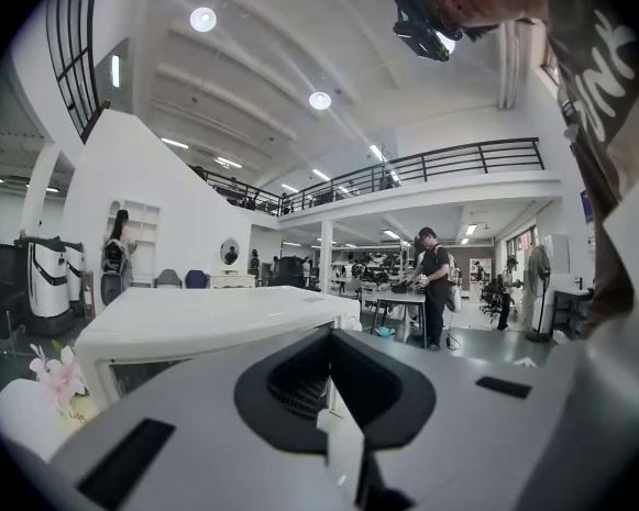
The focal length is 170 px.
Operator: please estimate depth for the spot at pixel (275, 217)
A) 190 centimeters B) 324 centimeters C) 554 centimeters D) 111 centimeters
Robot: C
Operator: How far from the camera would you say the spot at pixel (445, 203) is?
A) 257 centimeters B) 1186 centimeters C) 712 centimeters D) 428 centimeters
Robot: A
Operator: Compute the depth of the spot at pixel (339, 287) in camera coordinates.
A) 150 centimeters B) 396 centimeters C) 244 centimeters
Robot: B
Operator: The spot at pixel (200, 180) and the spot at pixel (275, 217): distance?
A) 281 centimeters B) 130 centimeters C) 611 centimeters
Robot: A
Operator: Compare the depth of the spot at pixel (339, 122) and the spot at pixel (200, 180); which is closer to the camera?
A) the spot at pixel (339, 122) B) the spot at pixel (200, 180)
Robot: B
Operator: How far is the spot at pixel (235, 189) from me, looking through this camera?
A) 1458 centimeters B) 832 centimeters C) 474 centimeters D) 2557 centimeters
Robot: C
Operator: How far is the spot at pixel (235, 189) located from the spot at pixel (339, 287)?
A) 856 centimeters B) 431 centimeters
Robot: B
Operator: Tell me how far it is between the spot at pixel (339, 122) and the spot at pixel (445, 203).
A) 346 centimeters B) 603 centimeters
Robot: A
